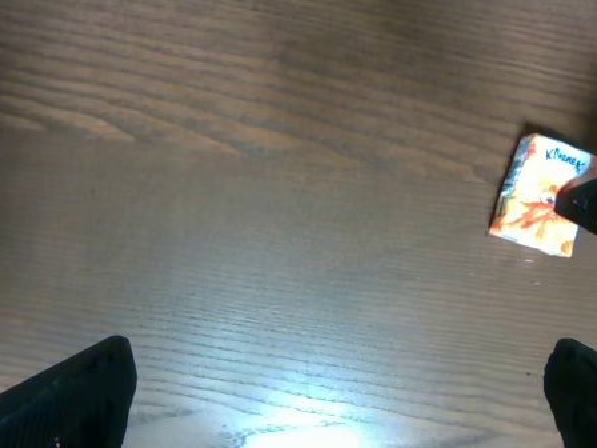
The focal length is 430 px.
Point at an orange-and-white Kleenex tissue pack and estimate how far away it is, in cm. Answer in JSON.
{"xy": [552, 166], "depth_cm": 30.2}
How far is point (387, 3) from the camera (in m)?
0.313
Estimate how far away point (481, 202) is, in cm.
31.5
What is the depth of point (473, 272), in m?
0.314
